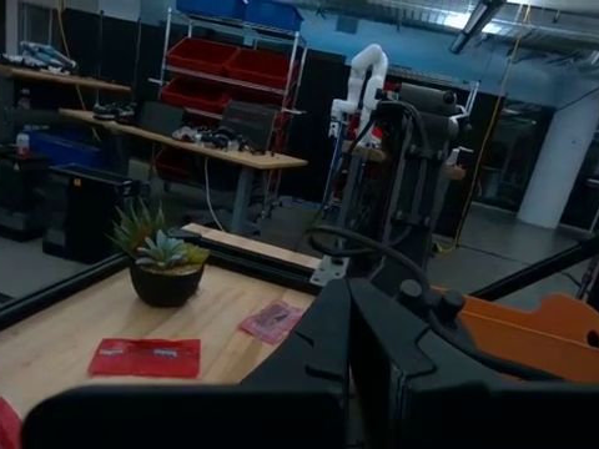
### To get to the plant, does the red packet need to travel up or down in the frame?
up

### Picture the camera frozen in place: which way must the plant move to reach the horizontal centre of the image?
right

